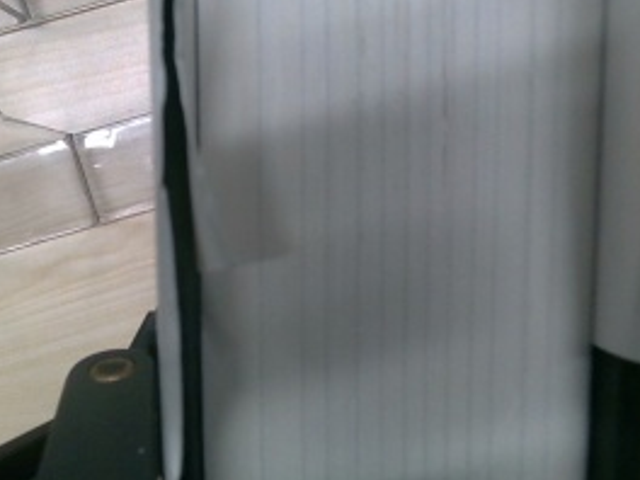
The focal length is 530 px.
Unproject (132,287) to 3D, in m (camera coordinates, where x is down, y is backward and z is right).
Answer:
(0.024, -0.265, -0.097)

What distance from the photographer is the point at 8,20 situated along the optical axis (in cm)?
23.7

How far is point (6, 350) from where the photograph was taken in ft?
0.851

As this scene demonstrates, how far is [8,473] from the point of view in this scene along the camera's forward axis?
61mm

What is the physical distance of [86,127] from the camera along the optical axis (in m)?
0.249

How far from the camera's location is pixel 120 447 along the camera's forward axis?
58 mm

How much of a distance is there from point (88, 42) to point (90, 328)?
0.142 meters

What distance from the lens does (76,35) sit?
0.242 m

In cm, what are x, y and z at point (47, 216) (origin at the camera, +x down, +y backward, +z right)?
(-1.1, -25.3, -13.6)

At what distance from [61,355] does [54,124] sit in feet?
0.386

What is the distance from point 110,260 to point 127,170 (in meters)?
0.046

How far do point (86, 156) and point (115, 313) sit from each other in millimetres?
81

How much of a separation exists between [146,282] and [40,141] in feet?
0.283

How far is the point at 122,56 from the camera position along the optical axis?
0.247 metres

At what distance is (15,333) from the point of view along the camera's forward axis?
0.850 ft

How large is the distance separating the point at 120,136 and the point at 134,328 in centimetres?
9.8

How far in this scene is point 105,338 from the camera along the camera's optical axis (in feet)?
0.874

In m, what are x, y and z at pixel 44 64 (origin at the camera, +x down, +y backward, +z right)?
(-0.084, -0.242, -0.131)
